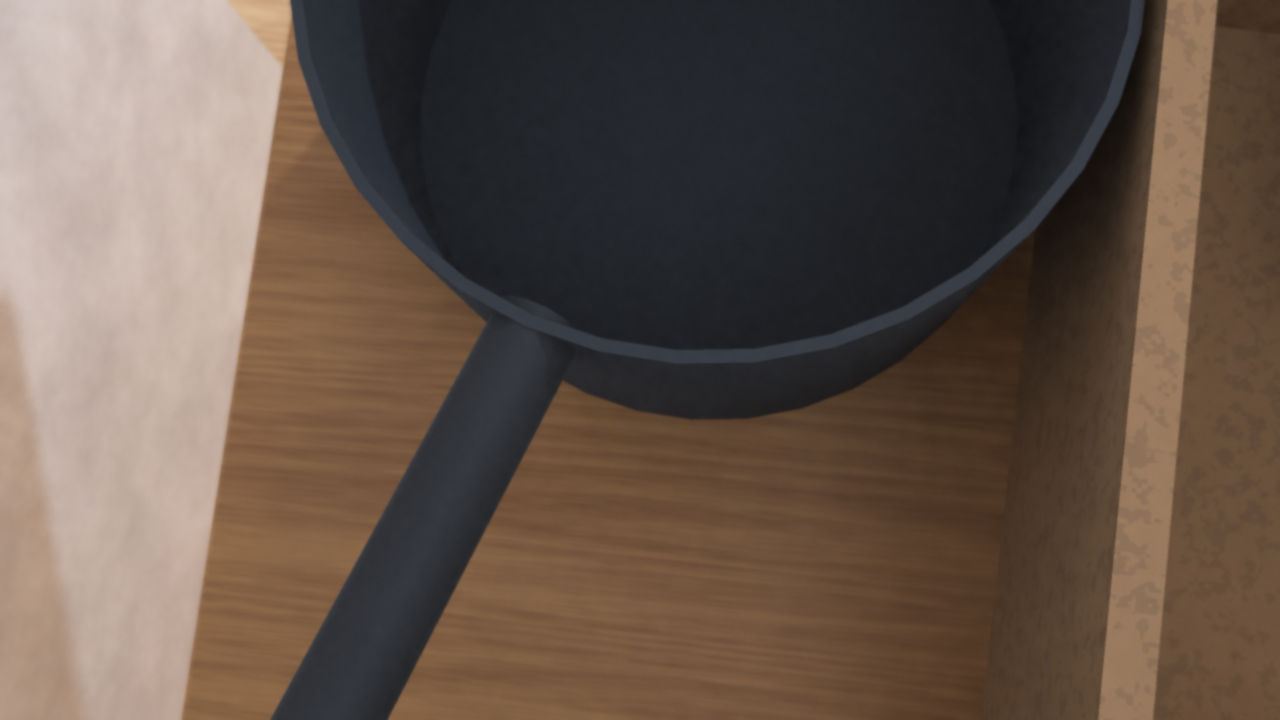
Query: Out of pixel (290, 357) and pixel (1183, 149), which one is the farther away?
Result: pixel (290, 357)
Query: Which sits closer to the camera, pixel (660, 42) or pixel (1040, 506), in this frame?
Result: pixel (1040, 506)
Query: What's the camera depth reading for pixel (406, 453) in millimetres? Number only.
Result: 409
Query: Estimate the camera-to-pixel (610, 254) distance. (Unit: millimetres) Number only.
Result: 412
